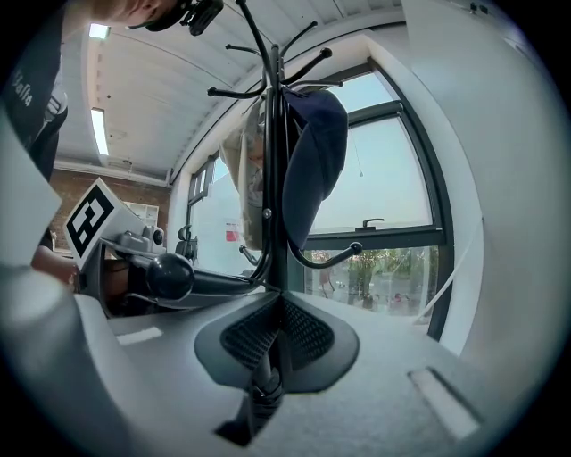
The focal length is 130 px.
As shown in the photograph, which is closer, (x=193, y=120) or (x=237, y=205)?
(x=237, y=205)

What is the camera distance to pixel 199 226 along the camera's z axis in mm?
666

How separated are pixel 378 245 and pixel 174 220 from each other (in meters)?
3.178

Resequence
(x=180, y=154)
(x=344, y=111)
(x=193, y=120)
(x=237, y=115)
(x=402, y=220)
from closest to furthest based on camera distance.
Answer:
(x=344, y=111) → (x=402, y=220) → (x=237, y=115) → (x=193, y=120) → (x=180, y=154)

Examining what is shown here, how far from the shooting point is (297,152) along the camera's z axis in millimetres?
119

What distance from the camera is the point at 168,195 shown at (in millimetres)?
2864

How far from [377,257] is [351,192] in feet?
1.443

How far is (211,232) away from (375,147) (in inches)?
42.63

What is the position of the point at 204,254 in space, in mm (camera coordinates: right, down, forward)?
(-421, 157, 649)

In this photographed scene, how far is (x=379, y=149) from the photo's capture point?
0.664 metres

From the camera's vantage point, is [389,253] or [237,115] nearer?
[389,253]

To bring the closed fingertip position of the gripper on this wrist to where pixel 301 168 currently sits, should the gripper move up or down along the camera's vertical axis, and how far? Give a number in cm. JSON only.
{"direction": "up", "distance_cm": 10.9}

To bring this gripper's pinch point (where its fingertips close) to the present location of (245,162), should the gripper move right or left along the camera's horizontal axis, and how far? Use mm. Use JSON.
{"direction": "left", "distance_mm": 35}

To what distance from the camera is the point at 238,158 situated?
0.152m

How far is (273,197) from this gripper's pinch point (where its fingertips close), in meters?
0.084

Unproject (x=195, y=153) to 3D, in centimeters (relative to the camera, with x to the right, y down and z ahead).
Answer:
(-154.7, -125.6, 195.8)

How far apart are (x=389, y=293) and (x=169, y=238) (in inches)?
150.04

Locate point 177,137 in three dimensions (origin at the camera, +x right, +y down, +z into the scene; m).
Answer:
(-1.924, -1.578, 1.789)

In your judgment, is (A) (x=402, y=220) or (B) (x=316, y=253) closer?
(A) (x=402, y=220)

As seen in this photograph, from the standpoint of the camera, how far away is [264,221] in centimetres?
13.1

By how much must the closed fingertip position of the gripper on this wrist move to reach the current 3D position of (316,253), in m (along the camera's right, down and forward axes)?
(0.229, 0.137, 0.792)

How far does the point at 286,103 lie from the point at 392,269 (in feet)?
3.128

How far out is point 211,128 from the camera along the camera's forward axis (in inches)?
61.36

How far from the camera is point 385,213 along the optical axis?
650 mm

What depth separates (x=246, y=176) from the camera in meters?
0.133

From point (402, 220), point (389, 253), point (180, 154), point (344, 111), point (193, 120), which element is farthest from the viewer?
point (180, 154)

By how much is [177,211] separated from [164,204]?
104.5cm
